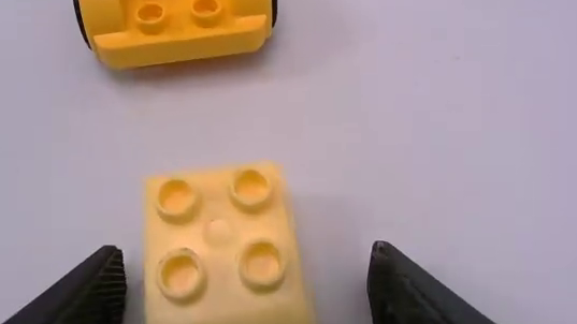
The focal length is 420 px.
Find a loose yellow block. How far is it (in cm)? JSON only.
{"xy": [219, 279], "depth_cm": 8.2}
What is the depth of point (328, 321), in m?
0.097
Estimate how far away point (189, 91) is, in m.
0.135
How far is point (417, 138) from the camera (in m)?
0.125
